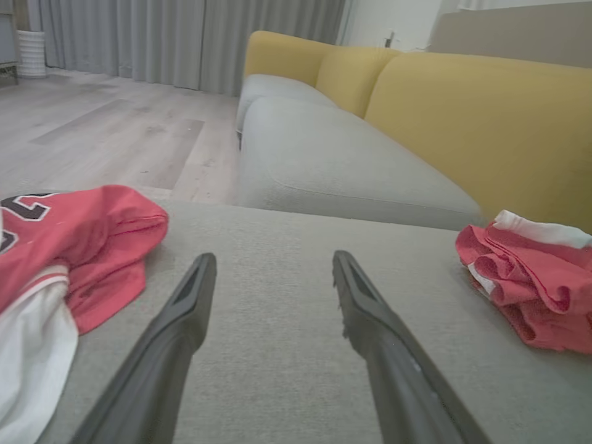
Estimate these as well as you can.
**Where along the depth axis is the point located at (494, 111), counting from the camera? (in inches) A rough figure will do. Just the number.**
33

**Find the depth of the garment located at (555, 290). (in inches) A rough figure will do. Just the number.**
10

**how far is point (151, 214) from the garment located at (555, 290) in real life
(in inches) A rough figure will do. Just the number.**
14

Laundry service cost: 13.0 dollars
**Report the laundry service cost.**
13.0 dollars

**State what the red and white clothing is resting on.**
The red and white clothing is on the grey sofa seat.

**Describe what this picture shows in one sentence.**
A gripper's two dark fingers reach over a grey sofa with a yellow back, where red and white clothing lies on the left and right.

